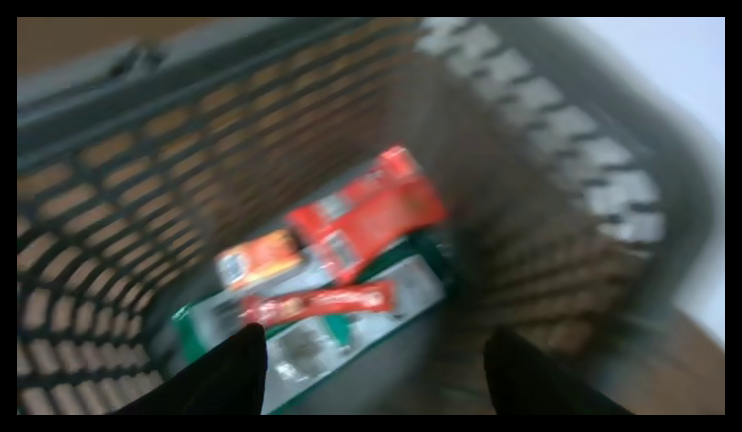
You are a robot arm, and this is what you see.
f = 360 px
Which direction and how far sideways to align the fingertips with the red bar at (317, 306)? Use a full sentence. Seen from the wrist camera, the red bar at (317, 306) is offset from the fingertips by 0.058 m to the left.
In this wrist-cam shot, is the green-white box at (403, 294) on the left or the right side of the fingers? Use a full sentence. To center on the green-white box at (403, 294), the arm must translate right.
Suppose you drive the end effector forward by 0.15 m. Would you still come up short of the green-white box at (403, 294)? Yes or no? Yes.
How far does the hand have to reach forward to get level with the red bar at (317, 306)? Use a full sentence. Counting only the direction the gripper points, the red bar at (317, 306) is ahead of the jaw tips by 0.224 m.
